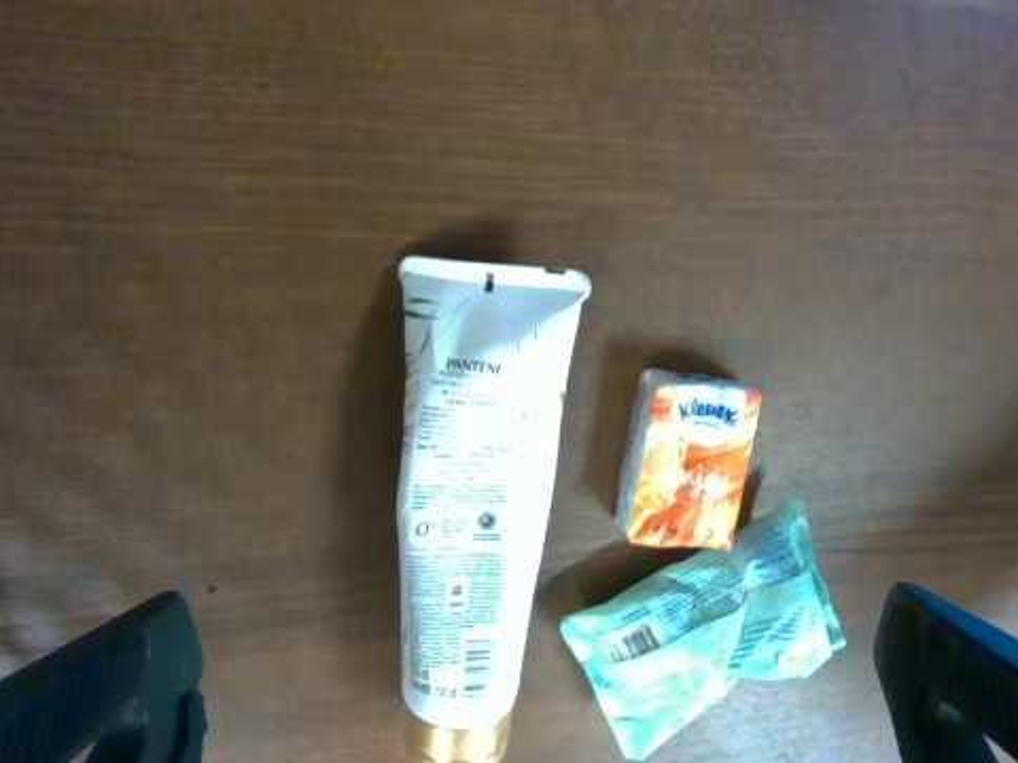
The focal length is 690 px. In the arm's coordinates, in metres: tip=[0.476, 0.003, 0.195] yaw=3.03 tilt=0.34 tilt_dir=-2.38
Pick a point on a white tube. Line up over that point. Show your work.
White tube: at (490, 314)
Going straight down, the gripper lands at: (438, 383)
Offset right in the image ≈ 0.021 m
Offset up in the image ≈ 0.026 m
Image right, in the arm's axes = (cos(yaw), sin(yaw)) = (cos(3.03), sin(3.03)) = (-0.994, 0.111)
Image up, in the arm's axes = (-sin(yaw), cos(yaw)) = (-0.111, -0.994)
Move = offset right * image right + offset up * image up = 0.021 * (-0.994, 0.111) + 0.026 * (-0.111, -0.994) = (-0.024, -0.024) m
Goal = tip + move = (0.476, 0.003) + (-0.024, -0.024) = (0.452, -0.021) m
Length of the move = sqrt((-0.024)^2 + (-0.024)^2) = 0.034 m
Lined up already (within 0.02 m)? 0.034 >= 0.02, so no
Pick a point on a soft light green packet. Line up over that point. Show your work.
Soft light green packet: at (726, 617)
Going straight down, the gripper lands at: (438, 383)
Offset right in the image ≈ 0.127 m
Offset up in the image ≈ -0.113 m
Image right, in the arm's axes = (cos(yaw), sin(yaw)) = (cos(3.03), sin(3.03)) = (-0.994, 0.111)
Image up, in the arm's axes = (-sin(yaw), cos(yaw)) = (-0.111, -0.994)
Move = offset right * image right + offset up * image up = 0.127 * (-0.994, 0.111) + (-0.113) * (-0.111, -0.994) = (-0.114, 0.126) m
Goal = tip + move = (0.476, 0.003) + (-0.114, 0.126) = (0.362, 0.129) m
Length of the move = sqrt((-0.114)^2 + 0.126^2) = 0.170 m
Lined up already (within 0.02 m)? 0.170 >= 0.02, so no
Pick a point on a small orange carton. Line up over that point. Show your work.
Small orange carton: at (694, 422)
Going straight down, the gripper lands at: (438, 383)
Offset right in the image ≈ 0.108 m
Offset up in the image ≈ -0.022 m
Image right, in the arm's axes = (cos(yaw), sin(yaw)) = (cos(3.03), sin(3.03)) = (-0.994, 0.111)
Image up, in the arm's axes = (-sin(yaw), cos(yaw)) = (-0.111, -0.994)
Move = offset right * image right + offset up * image up = 0.108 * (-0.994, 0.111) + (-0.022) * (-0.111, -0.994) = (-0.105, 0.034) m
Goal = tip + move = (0.476, 0.003) + (-0.105, 0.034) = (0.371, 0.037) m
Length of the move = sqrt((-0.105)^2 + 0.034^2) = 0.110 m
Lined up already (within 0.02 m)? 0.110 >= 0.02, so no
